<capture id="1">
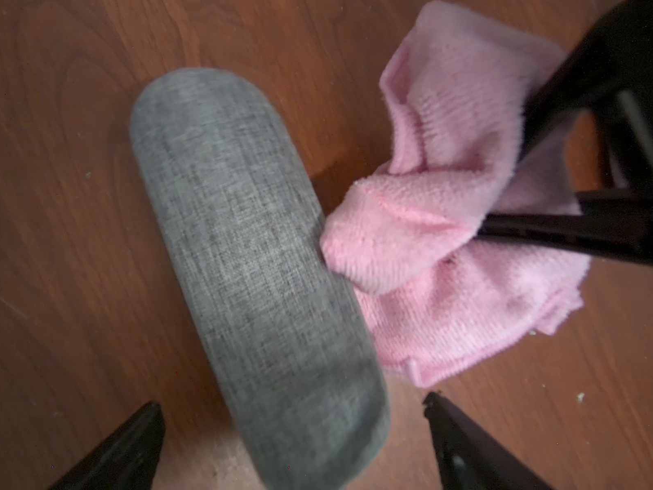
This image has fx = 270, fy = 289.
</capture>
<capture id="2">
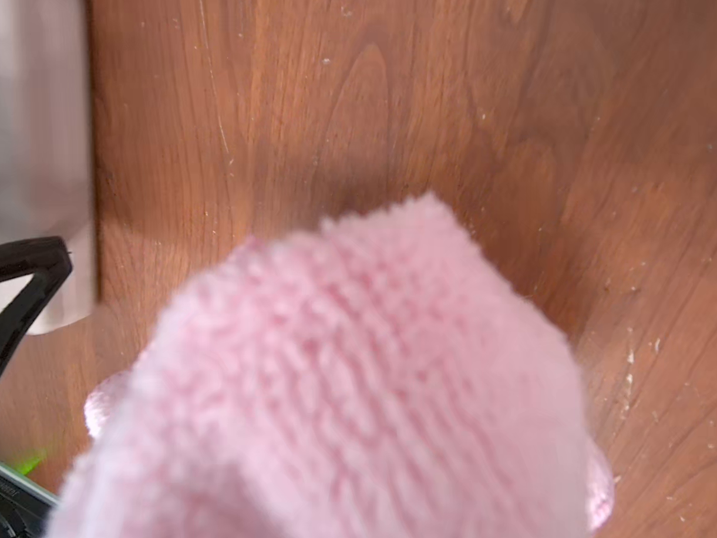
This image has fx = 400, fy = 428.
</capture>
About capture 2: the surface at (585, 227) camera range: 127 mm
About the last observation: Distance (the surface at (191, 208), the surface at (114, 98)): 55 mm
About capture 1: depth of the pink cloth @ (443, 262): 110 mm
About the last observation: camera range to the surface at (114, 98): 190 mm
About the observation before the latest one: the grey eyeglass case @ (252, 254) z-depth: 92 mm
